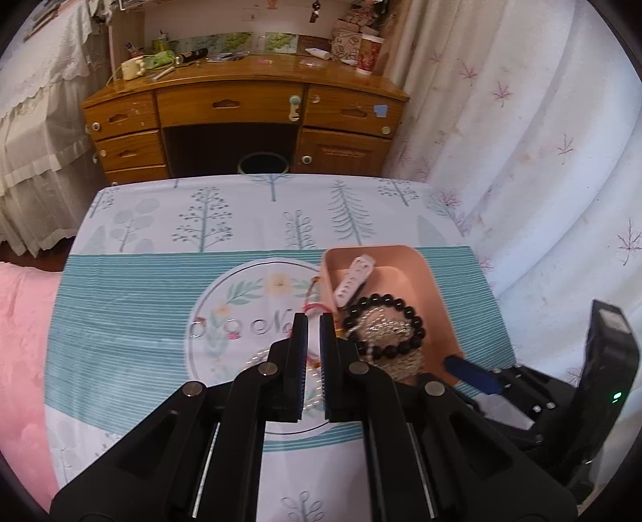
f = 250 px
Q: distance the wooden desk @ (240, 104) and the bin @ (263, 165)
Use cm. A rough figure will do.
A: In the real scene, the wooden desk @ (240, 104) and the bin @ (263, 165) are separated by 31 cm, point to point.
Q: Which is the more faraway one, the wooden desk @ (240, 104) or the point at (432, 365)?
A: When the wooden desk @ (240, 104) and the point at (432, 365) are compared by camera distance, the farther is the wooden desk @ (240, 104).
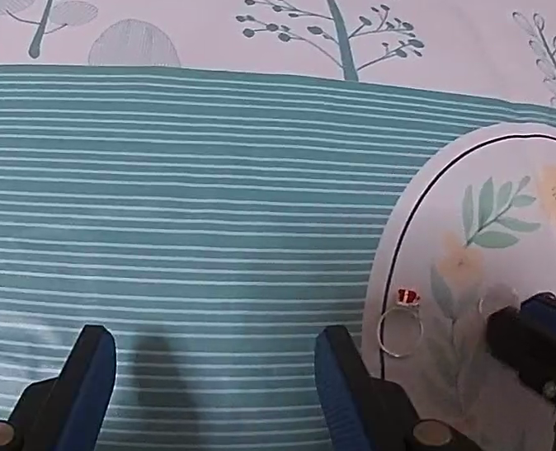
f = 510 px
Q: distance the point at (308, 442) and the point at (42, 273)
Use cm. A rough figure will do.
A: In the real scene, the point at (308, 442) and the point at (42, 273) are separated by 10 cm, point to point.
Q: Which is the more faraway one, the point at (308, 442) or the point at (137, 70)?
A: When the point at (308, 442) and the point at (137, 70) are compared by camera distance, the farther is the point at (137, 70).
